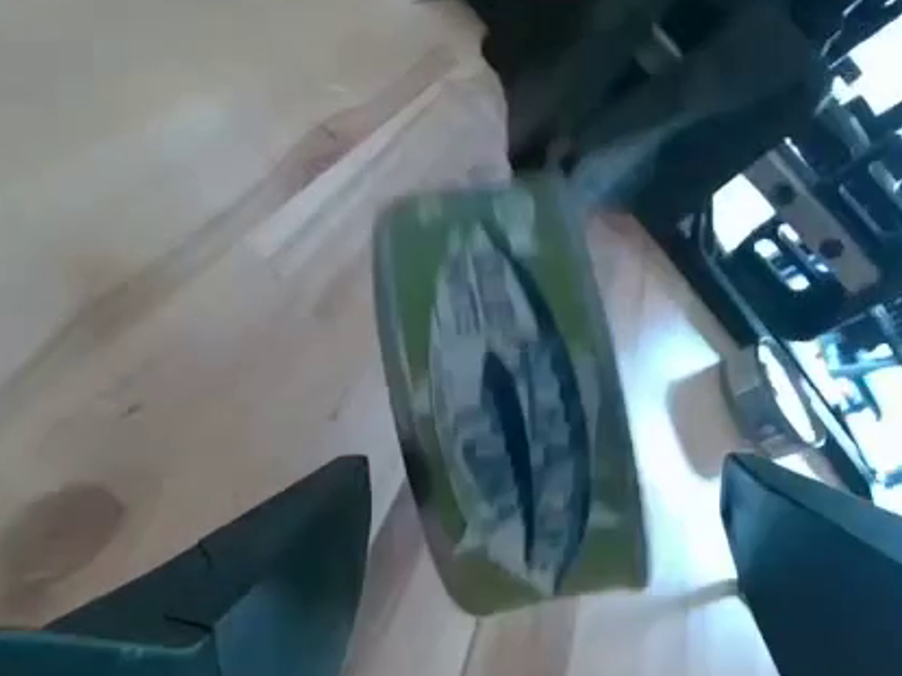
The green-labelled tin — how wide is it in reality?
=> 3.5 centimetres
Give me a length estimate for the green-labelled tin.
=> 6.9 centimetres
